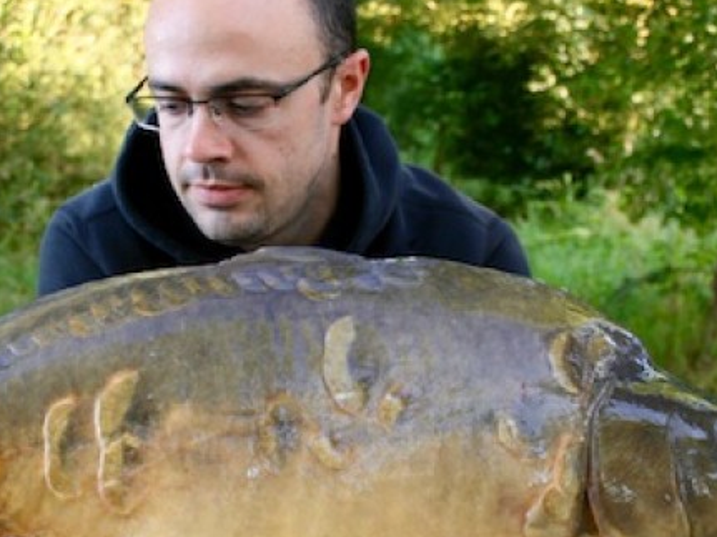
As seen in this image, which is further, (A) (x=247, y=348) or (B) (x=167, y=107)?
(B) (x=167, y=107)

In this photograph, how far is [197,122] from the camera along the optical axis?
204 centimetres

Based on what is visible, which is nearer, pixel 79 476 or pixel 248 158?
pixel 79 476

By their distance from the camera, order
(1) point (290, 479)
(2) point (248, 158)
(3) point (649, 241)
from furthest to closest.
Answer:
(3) point (649, 241)
(2) point (248, 158)
(1) point (290, 479)

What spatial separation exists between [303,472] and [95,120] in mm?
8507

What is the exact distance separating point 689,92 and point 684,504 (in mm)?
5202

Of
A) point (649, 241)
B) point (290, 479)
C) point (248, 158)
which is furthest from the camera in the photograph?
point (649, 241)

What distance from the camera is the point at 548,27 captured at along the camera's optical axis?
12.7 m

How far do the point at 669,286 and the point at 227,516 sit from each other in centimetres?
521

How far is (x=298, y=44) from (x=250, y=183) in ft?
0.70

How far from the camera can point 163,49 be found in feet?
6.67

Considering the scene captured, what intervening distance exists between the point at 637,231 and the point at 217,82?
799 centimetres

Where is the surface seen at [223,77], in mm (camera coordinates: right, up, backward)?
(-192, 271, -2037)

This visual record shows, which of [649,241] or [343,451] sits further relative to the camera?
[649,241]

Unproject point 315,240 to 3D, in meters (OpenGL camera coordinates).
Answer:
(-0.07, 0.04, -2.29)

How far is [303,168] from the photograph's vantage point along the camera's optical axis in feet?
7.07

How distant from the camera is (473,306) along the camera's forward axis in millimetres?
1646

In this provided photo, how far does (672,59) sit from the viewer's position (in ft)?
21.4

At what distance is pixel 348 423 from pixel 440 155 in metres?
12.2

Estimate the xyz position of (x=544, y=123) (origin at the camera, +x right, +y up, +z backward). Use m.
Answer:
(1.67, 1.30, -13.14)

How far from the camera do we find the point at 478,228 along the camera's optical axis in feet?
7.91

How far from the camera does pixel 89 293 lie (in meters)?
1.67

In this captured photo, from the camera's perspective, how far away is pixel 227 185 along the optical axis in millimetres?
2084
